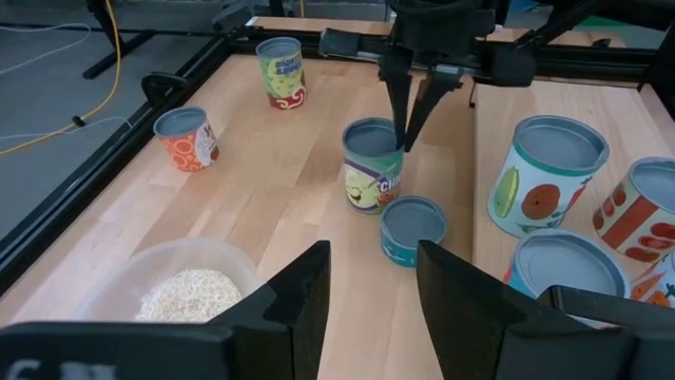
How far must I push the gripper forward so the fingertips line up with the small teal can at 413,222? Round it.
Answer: 21cm.
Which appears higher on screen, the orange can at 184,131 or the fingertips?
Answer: The orange can at 184,131.
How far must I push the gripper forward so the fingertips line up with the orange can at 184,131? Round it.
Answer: 33cm.
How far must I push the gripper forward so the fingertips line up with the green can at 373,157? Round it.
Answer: 23cm.
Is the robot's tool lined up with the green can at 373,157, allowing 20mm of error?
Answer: No.
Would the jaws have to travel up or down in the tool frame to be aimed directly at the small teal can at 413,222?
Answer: Down.
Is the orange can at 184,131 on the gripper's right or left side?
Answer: Left.
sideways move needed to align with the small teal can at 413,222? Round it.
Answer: 6cm right.
